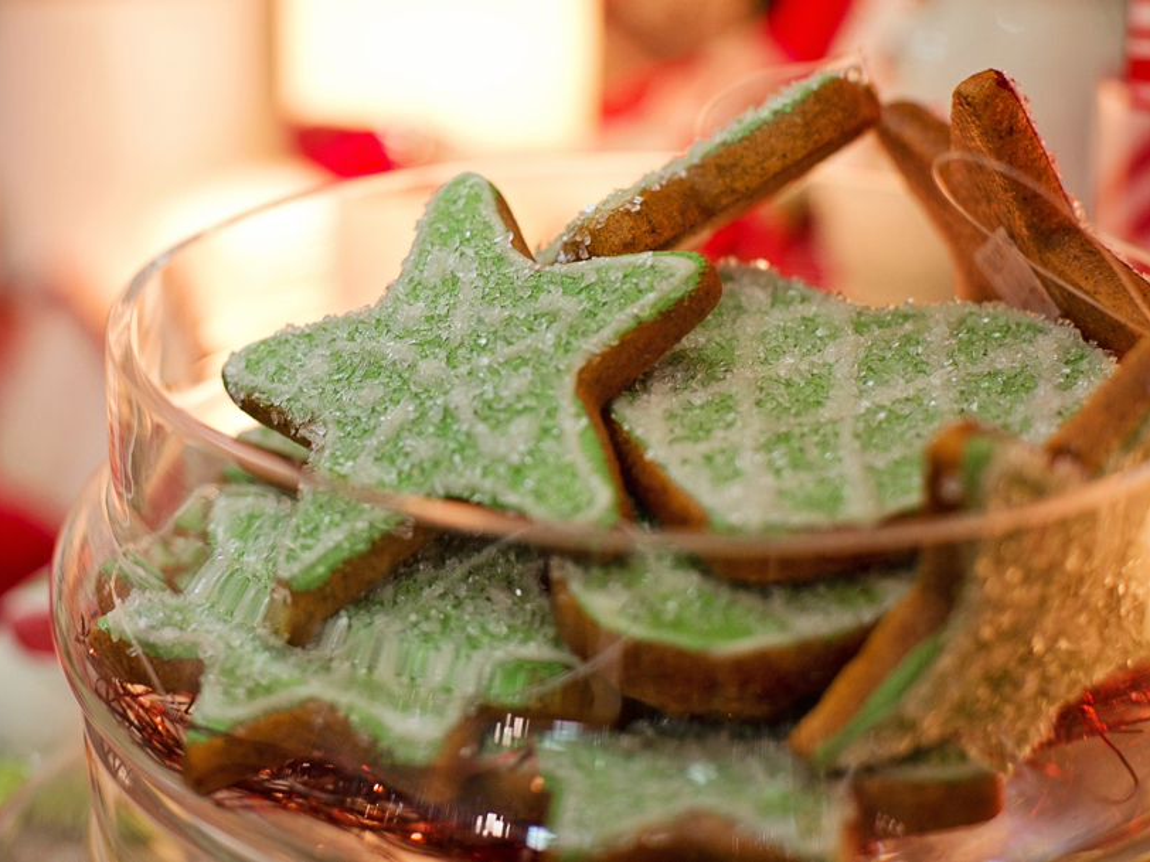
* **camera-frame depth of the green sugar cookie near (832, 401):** 11.8 inches
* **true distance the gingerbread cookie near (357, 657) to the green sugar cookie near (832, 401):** 3.0 inches
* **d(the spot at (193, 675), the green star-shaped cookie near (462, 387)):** 2.1 inches
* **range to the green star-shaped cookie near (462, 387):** 11.6 inches
